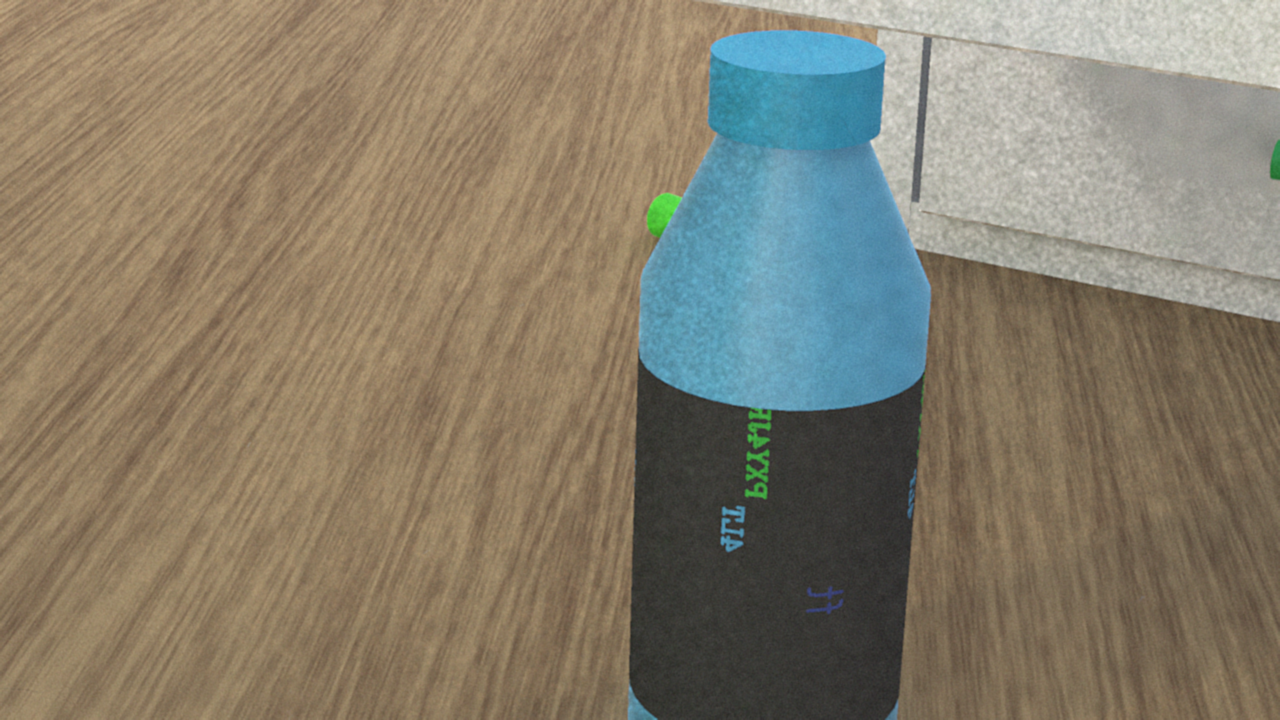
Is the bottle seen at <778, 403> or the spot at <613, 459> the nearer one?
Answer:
In this photo, of the bottle seen at <778, 403> and the spot at <613, 459>, the one closer to the camera is the bottle seen at <778, 403>.
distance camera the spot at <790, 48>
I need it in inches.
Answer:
The spot at <790, 48> is at a depth of 15.4 inches.
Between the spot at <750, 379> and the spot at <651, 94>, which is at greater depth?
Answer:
Comparing how far the spot at <750, 379> and the spot at <651, 94> are from the camera, the farther is the spot at <651, 94>.
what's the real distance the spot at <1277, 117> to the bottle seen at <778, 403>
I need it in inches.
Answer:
The bottle seen at <778, 403> lies at a distance from the spot at <1277, 117> of about 11.9 inches.
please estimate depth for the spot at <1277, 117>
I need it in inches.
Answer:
From where the picture was taken, the spot at <1277, 117> is about 25.0 inches away.
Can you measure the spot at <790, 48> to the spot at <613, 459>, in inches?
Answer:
Going straight from the spot at <790, 48> to the spot at <613, 459> covers 7.5 inches.
